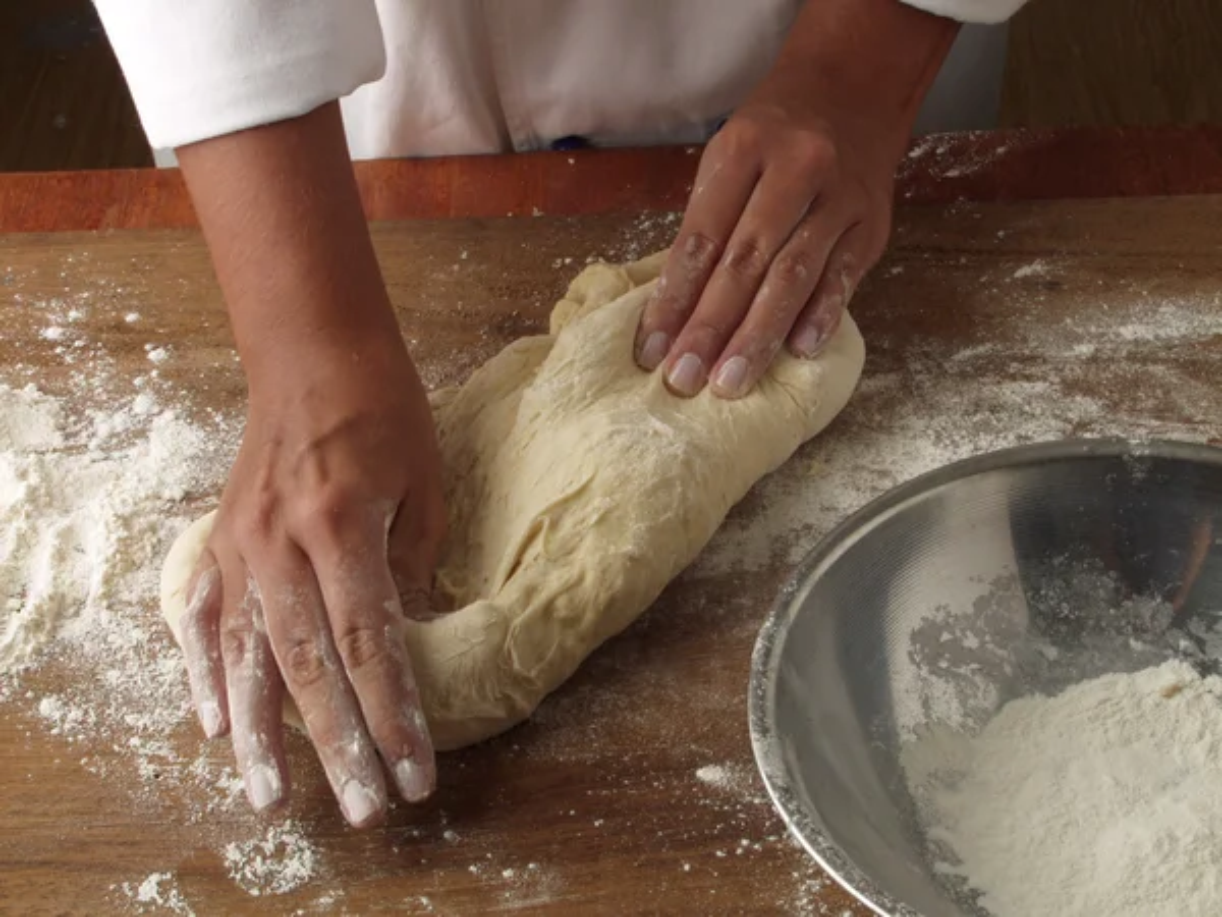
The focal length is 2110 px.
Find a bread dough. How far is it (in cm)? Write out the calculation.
Position in the image: (577, 498)
Endpoints: (174, 626), (852, 320)
Size in the image = sqrt((852 - 174)^2 + (626 - 320)^2) = 744 px
True size: about 26.0 cm
Depth = focal length * true size / size in the image = 2110 * 26.0 / 744 = 73.7 cm
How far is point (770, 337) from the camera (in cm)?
76.8
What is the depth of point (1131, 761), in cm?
69.0
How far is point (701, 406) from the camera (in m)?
0.758
